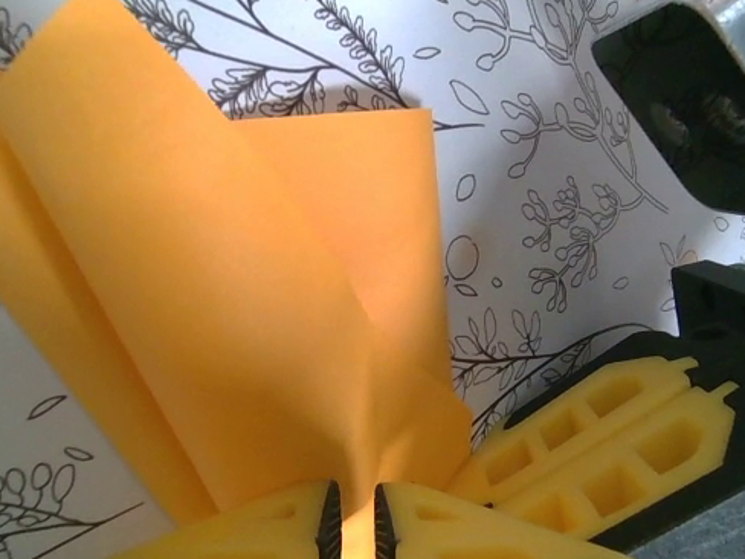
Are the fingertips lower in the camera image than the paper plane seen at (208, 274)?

yes

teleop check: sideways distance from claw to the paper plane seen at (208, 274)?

left by 2.0 centimetres

